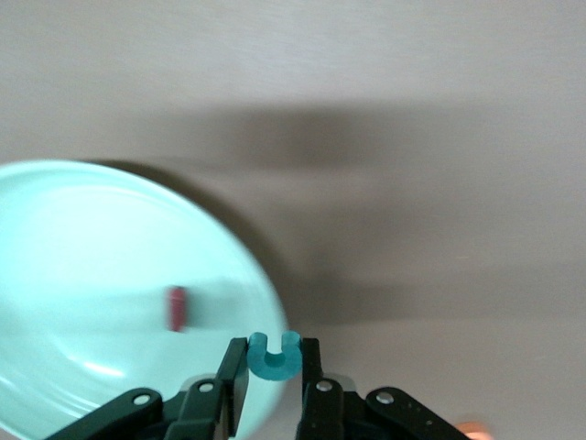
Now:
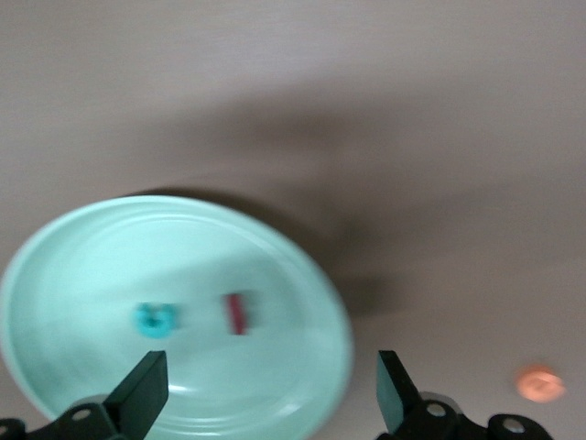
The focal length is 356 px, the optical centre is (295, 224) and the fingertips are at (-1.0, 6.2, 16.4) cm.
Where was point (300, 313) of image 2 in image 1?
[243, 322]
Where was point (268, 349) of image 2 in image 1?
[202, 352]
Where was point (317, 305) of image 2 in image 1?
[260, 317]
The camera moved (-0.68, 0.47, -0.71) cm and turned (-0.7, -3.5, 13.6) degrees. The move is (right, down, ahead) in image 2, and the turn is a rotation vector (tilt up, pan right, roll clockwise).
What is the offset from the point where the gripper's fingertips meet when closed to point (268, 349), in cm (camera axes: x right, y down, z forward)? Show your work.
Same point in image 1: (202, 352)
Lens distortion: small
Corrected for the turn = (202, 352) rotated by (0.7, 3.5, -13.6) degrees = (257, 361)
Parallax in y = 361 − 349 = 12 px
Pixels from centre = 361 − 224 = 137 px
Depth = (focal length × move down − pixels from centre × move ahead) ÷ parallax = (356 × 0.47 − 137 × (-0.71)) ÷ 12 = (167.32 − (-97.27)) ÷ 12 = 264.59 ÷ 12 = 22.0 cm
Right of the camera = (x − centre x) × depth ÷ focal length = (268 − 295) × 22.0 ÷ 356 = -1.7 cm
Down from the camera = (y − centre y) × depth ÷ focal length = (349 − 224) × 22.0 ÷ 356 = 7.7 cm
From the fingertips = (right, down, depth) − fingertips = (-1.7, 7.7, 22.0) − (-1.0, 6.2, 16.4) = (-0.7, 1.5, 5.6) cm
Would closing now pinch that exact spot? no
